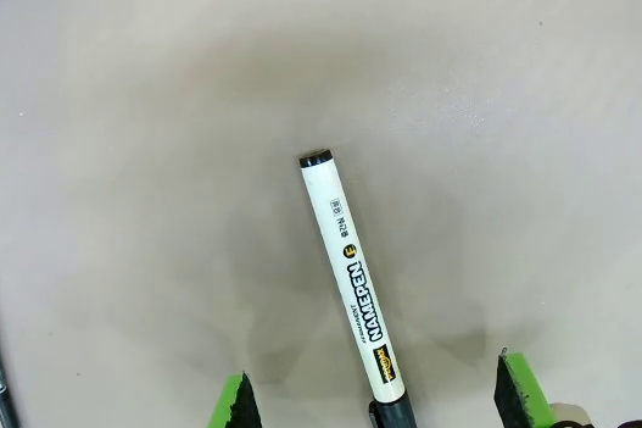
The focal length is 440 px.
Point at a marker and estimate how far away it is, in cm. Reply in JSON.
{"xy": [391, 413], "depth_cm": 16.0}
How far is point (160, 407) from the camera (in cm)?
17.2
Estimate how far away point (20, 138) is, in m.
0.129
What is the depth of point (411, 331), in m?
0.163
